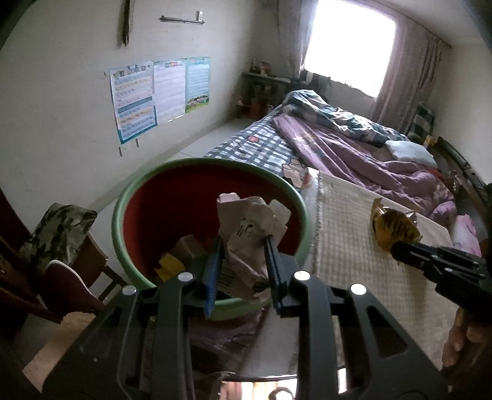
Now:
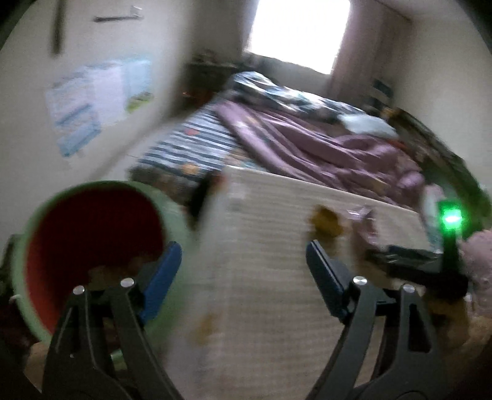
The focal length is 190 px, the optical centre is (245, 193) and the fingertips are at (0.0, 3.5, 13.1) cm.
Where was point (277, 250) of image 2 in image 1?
[351, 233]
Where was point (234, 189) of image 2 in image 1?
[315, 185]
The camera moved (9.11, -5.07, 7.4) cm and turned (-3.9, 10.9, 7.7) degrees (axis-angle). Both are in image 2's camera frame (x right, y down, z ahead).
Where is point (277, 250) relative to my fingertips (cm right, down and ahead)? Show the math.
Match in image 1: (351, 233)
Lens distortion: large, but it has little effect on this depth
Without the rotation = (351, 233) rotated by (3.9, -10.9, -7.7) degrees = (310, 206)
Shift in y = 206 - 250 = -44 px
Pixels from centre = 206 - 193 = 13 px
Depth = (focal length * move down - pixels from centre * move ahead) / shift = (190 * (-5.07) - 13 * 7.4) / (-44) = (-963.3 - 96.2) / (-44) = -1059.5 / (-44) = 24.1 cm
Right of the camera ≈ 4.2 cm
Down from the camera ≈ 7.6 cm
Offset = (right, down, depth) - fingertips = (4.2, 7.6, 24.1) - (0.0, 3.5, 13.1) = (4.2, 4.1, 11.0) cm
Between the fingers? no
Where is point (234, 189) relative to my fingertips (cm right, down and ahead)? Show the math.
Match in image 1: (315, 185)
Lens distortion: too large to triangulate
Depth ≈ 31.9 cm
Right of the camera = (x - centre x) * depth / focal length = (234 - 245) * 31.9 / 190 = -1.8 cm
Down from the camera = (y - centre y) * depth / focal length = (189 - 193) * 31.9 / 190 = -0.7 cm
Offset = (right, down, depth) - fingertips = (-1.8, -0.7, 31.9) - (0.0, 3.5, 13.1) = (-1.8, -4.2, 18.8) cm
Between the fingers? no
